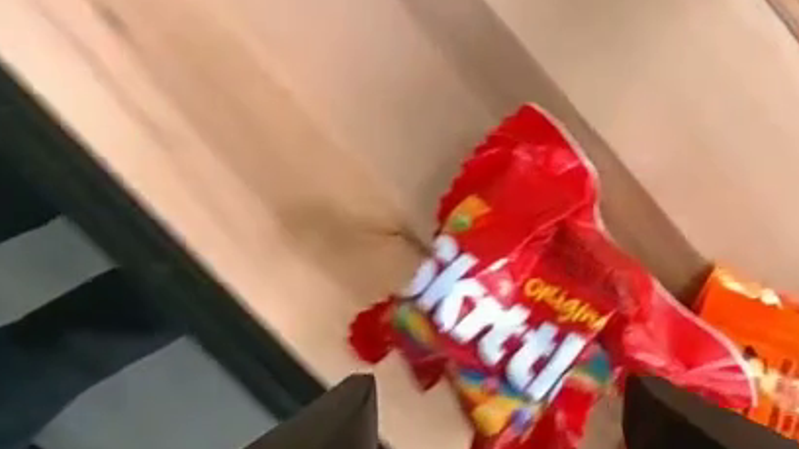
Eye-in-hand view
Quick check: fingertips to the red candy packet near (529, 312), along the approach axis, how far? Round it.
1 centimetre.
